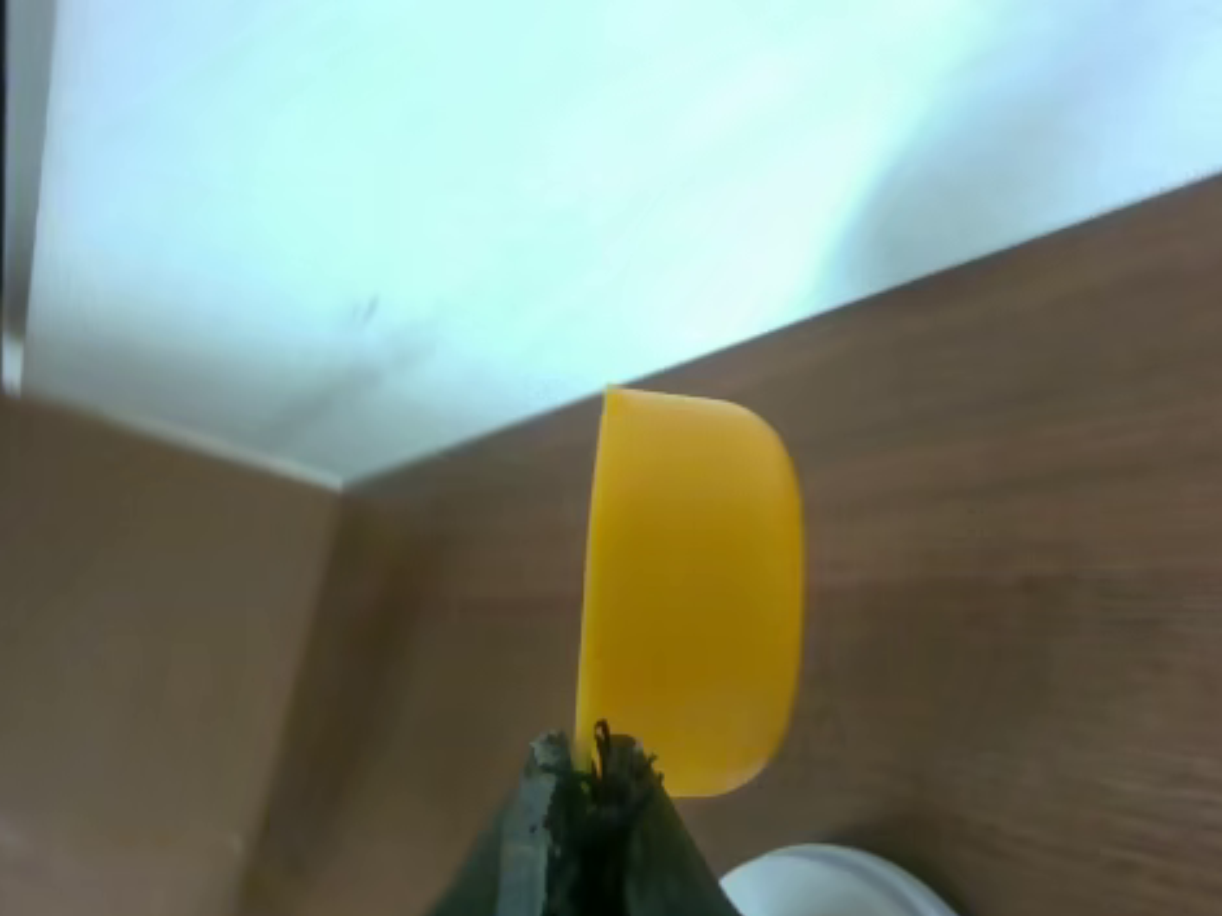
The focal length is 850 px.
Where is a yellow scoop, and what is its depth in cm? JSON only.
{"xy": [691, 637], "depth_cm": 11.3}
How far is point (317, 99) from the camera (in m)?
0.358
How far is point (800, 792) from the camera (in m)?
0.366
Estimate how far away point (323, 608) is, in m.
0.953
